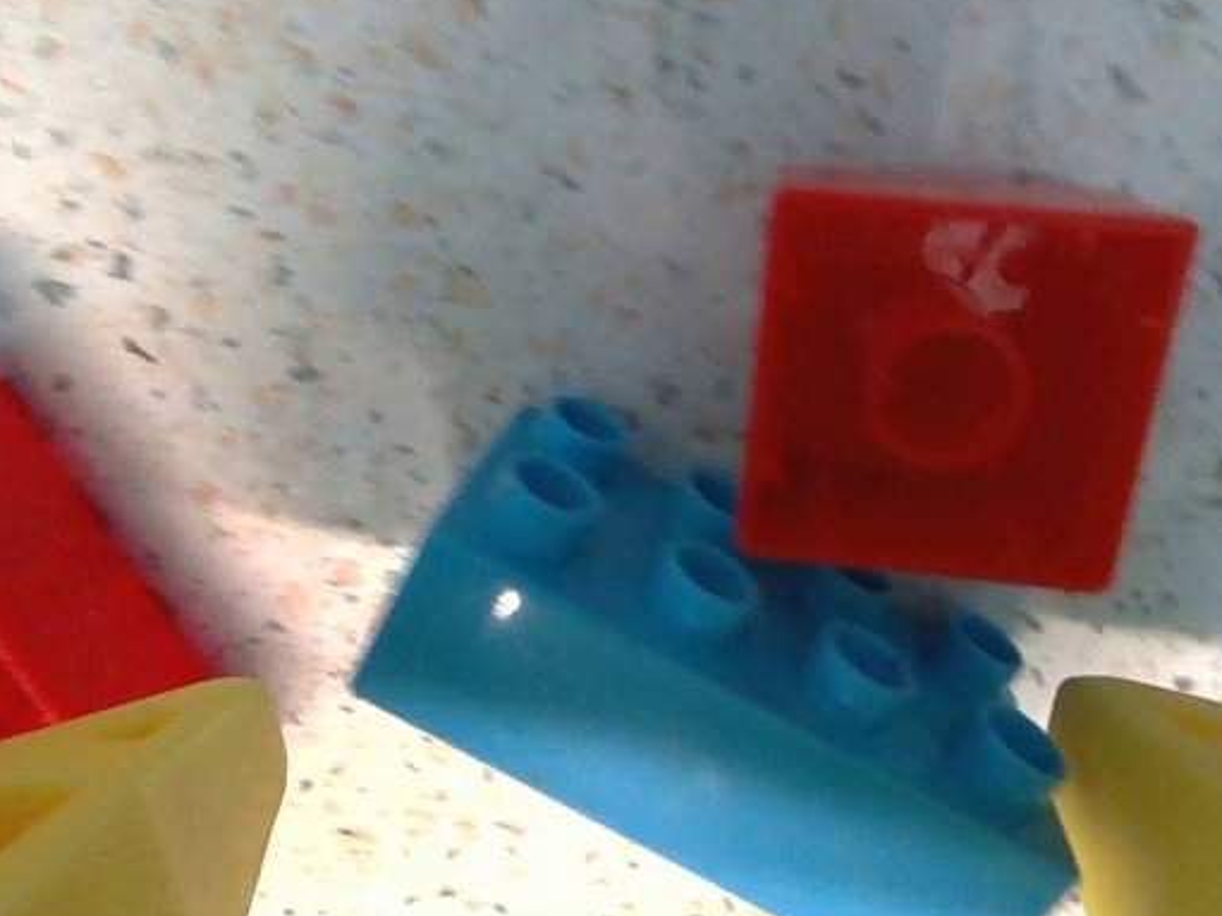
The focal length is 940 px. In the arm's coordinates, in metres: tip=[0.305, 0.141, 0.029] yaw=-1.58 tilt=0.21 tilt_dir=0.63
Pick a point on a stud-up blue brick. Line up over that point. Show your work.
Stud-up blue brick: at (716, 701)
Going straight down, the gripper lands at: (660, 723)
Error right in the image ≈ 0.006 m
Error up in the image ≈ 0.011 m
Image right, in the arm's axes = (cos(yaw), sin(yaw)) = (cos(-1.58), sin(-1.58)) = (-0.009, -1.000)
Image up, in the arm's axes = (-sin(yaw), cos(yaw)) = (1.000, -0.009)
Move = error right · image right + error up · image up = 0.006 · (-0.009, -1.000) + 0.011 · (1.000, -0.009) = (0.011, -0.006) m
New position = tip + move = (0.305, 0.141) + (0.011, -0.006) = (0.316, 0.135) m
Distance to move = √(0.011² + (-0.006)²) = 0.013 m
Lined up to begin with (within 0.02 m)? 0.013 < 0.02, so yes
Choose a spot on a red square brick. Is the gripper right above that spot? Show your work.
Red square brick: at (967, 379)
Going straight down, the gripper lands at: (660, 723)
Error right in the image ≈ 0.026 m
Error up in the image ≈ 0.037 m
Image right, in the arm's axes = (cos(yaw), sin(yaw)) = (cos(-1.58), sin(-1.58)) = (-0.009, -1.000)
Image up, in the arm's axes = (-sin(yaw), cos(yaw)) = (1.000, -0.009)
Move = error right · image right + error up · image up = 0.026 · (-0.009, -1.000) + 0.037 · (1.000, -0.009) = (0.037, -0.026) m
New position = tip + move = (0.305, 0.141) + (0.037, -0.026) = (0.342, 0.115) m
Distance to move = √(0.037² + (-0.026)²) = 0.045 m
Lined up (within 0.02 m)? 0.045 ≥ 0.02, so no
